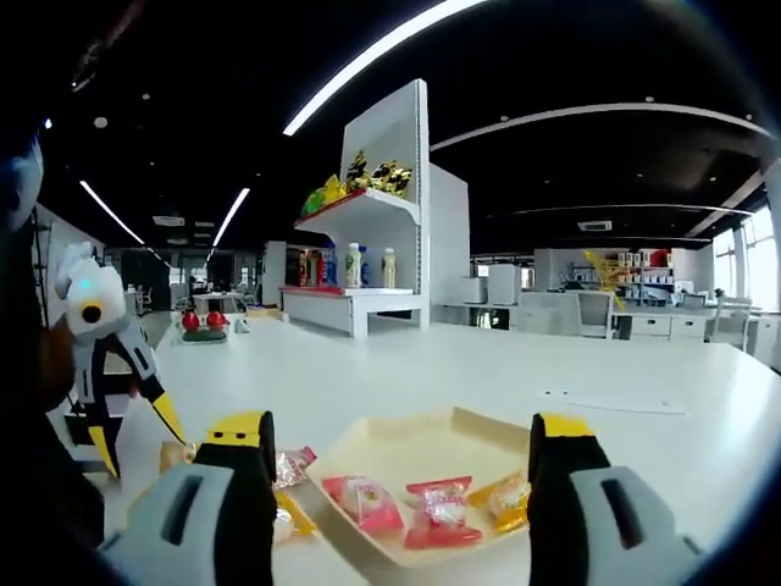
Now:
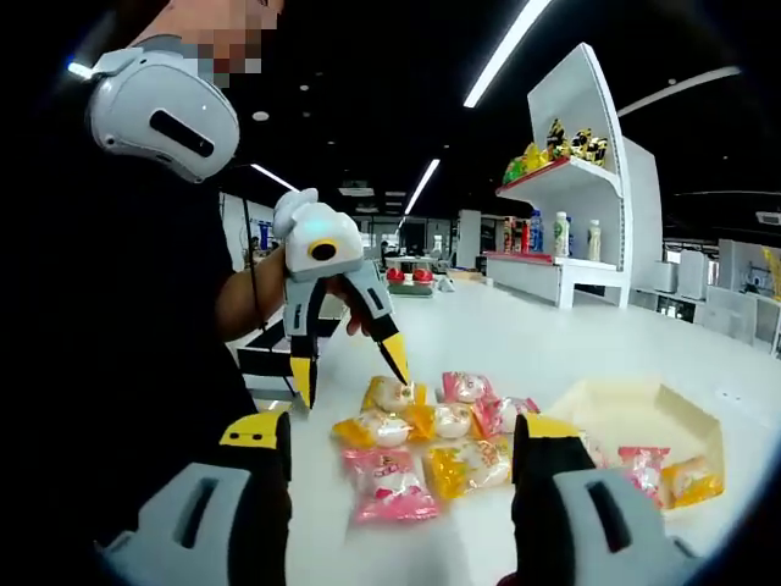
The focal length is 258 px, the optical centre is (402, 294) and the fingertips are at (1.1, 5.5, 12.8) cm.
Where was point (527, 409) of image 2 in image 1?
[303, 460]
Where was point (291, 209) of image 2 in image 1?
[68, 265]
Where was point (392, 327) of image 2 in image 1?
[158, 388]
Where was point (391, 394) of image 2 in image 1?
[179, 458]
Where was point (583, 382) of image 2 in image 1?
[364, 421]
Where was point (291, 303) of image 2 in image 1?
[78, 368]
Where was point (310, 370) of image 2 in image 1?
[105, 439]
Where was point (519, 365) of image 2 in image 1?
[302, 409]
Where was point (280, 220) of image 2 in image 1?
[60, 276]
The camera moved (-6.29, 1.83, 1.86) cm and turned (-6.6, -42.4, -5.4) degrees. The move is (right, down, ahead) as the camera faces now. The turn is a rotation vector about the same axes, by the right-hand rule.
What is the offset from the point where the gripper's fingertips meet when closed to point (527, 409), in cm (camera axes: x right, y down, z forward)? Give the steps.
Same point in image 1: (303, 460)
Lens distortion: too large to triangulate
Depth ≈ 20.1 cm
Right of the camera ≈ 11.6 cm
Down from the camera ≈ 10.7 cm
From the fingertips = (right, down, depth) - fingertips = (11.6, 10.7, 20.1) - (1.1, 5.5, 12.8) = (10.5, 5.2, 7.3) cm
Between the fingers? no
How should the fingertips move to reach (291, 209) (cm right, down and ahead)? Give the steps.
Same point in image 1: (68, 265)
Lens distortion: too large to triangulate
Depth ≈ 22.1 cm
Right of the camera ≈ -10.7 cm
Down from the camera ≈ -8.2 cm
From the fingertips = (right, down, depth) - fingertips = (-10.7, -8.2, 22.1) - (1.1, 5.5, 12.8) = (-11.8, -13.7, 9.3) cm
Between the fingers? no
